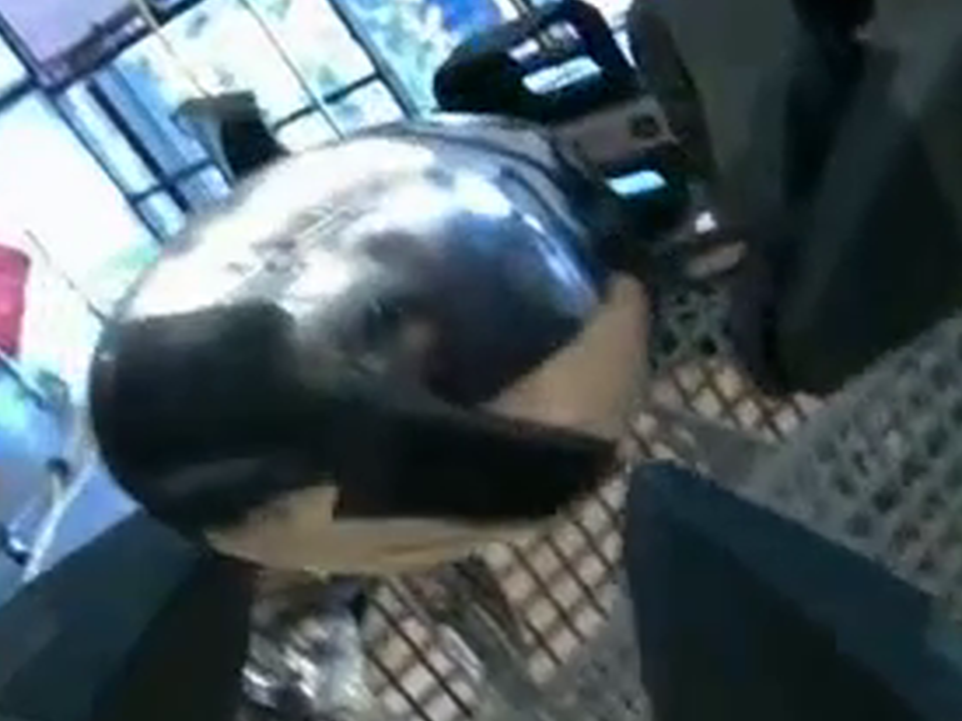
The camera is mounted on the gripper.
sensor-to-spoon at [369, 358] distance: 8.8 centimetres
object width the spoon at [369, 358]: 4.7 centimetres
